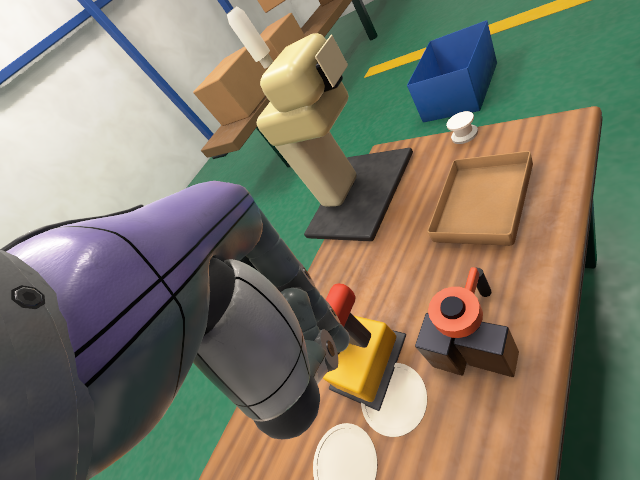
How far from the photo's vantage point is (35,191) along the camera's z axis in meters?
3.782

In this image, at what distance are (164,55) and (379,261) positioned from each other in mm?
5071

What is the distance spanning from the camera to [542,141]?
103.1cm

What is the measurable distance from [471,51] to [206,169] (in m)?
3.721

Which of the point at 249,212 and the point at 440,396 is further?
the point at 440,396

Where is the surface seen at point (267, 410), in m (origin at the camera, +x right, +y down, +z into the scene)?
(-0.015, 0.048, 0.097)

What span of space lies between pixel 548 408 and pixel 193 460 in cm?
200.5

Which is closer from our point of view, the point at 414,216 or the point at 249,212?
the point at 249,212

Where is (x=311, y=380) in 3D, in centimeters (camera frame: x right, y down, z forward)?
(-0.3, 4.6, 11.1)

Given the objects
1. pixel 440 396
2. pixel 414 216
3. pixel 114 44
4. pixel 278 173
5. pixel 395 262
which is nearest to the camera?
pixel 440 396

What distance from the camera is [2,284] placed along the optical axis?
0.046 m

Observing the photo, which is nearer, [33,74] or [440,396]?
[440,396]

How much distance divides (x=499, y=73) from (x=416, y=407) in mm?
2767

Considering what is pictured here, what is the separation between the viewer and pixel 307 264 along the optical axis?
98.11 inches

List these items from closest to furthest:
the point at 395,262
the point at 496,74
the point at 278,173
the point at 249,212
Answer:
the point at 249,212 < the point at 395,262 < the point at 496,74 < the point at 278,173

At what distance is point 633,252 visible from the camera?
1.416m

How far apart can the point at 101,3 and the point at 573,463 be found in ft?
18.766

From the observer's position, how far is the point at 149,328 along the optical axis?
0.061 meters

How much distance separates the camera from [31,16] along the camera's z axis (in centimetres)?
370.3

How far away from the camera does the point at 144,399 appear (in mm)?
61

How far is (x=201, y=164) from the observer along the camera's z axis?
520.9cm

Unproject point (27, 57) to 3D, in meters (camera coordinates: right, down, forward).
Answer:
(-3.057, -1.907, 3.586)

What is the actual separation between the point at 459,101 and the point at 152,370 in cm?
285.2
